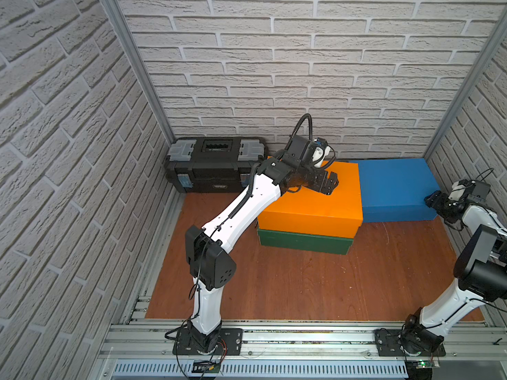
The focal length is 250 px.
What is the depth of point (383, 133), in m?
1.128
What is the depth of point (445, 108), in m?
1.031
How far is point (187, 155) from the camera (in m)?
1.017
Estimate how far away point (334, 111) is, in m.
1.047
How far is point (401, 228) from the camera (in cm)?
101.5
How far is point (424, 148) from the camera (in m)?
1.185
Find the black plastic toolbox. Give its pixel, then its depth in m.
(192, 164), 0.990 m
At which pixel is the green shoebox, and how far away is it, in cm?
(271, 238), 89.6 cm
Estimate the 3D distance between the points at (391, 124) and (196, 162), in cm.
84.2
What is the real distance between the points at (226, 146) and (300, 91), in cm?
37.8
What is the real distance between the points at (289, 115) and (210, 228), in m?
0.705
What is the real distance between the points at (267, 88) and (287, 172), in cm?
54.3
